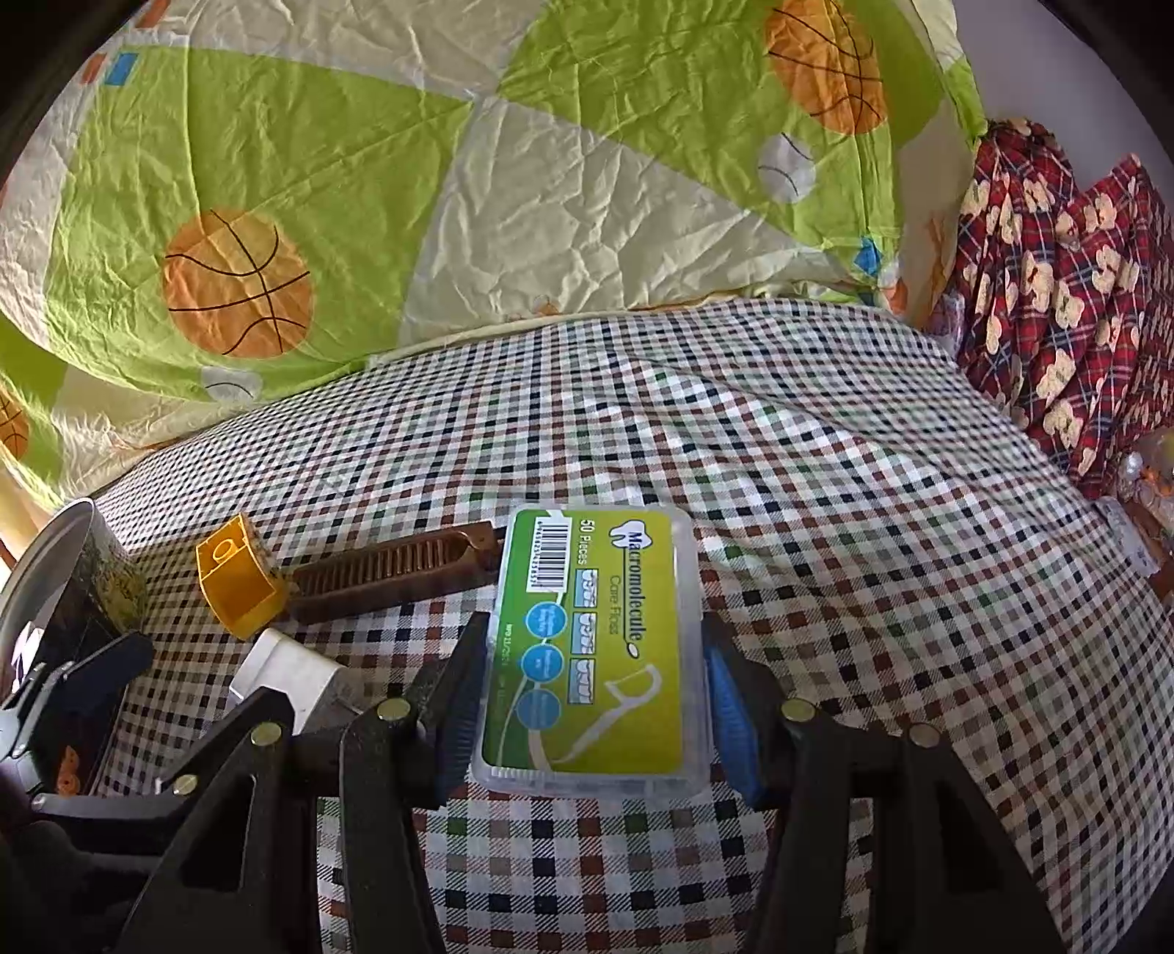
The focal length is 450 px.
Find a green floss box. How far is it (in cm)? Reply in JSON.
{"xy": [596, 700], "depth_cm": 9.2}
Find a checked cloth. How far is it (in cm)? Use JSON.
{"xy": [890, 548], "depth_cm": 16.8}
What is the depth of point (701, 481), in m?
0.212
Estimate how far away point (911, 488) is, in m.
0.190
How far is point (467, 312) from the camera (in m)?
0.350
